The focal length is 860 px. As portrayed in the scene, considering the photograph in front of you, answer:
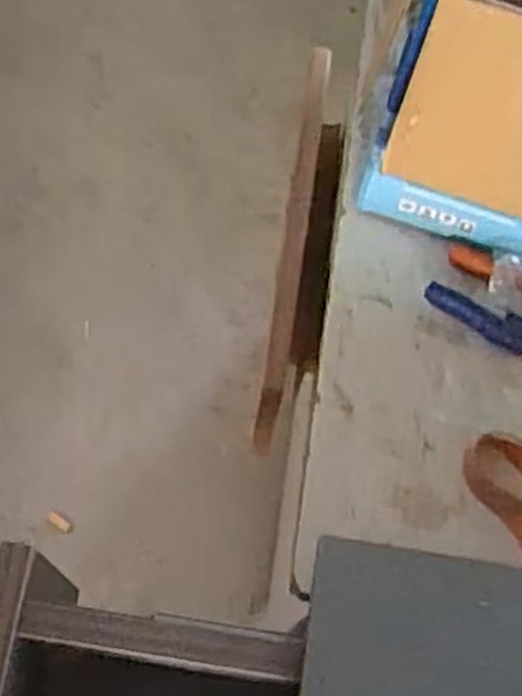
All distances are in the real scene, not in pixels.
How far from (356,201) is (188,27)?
3.405 ft

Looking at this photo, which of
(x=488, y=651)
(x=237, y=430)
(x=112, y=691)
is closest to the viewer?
(x=488, y=651)

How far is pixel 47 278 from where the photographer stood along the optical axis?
4.375ft

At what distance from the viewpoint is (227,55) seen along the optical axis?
1468 millimetres

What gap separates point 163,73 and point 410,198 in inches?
39.67

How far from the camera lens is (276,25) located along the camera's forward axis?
1.47m

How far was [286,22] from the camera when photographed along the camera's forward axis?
1.47m

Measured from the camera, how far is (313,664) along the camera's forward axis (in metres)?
0.41

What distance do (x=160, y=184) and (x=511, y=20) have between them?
1022 millimetres

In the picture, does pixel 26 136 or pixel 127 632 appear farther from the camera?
pixel 26 136

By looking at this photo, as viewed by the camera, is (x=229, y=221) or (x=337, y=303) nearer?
(x=337, y=303)

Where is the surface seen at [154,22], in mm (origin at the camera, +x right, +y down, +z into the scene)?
(-178, -529, 1482)

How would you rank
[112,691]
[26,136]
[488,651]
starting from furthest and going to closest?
1. [26,136]
2. [112,691]
3. [488,651]

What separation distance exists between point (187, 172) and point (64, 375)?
1.238ft

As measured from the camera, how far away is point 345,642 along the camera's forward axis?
1.352ft

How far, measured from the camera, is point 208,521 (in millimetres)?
1182

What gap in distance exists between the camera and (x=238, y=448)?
1.23 meters

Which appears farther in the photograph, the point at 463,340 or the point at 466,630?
the point at 463,340

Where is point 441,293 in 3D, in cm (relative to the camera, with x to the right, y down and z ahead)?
(11.0, -3.1, 53.9)

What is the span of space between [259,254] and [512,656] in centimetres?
98.1

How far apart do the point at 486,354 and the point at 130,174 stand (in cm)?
96.2

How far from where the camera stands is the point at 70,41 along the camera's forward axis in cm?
145.9

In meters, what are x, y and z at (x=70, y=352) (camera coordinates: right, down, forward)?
(-0.289, 0.010, 1.297)
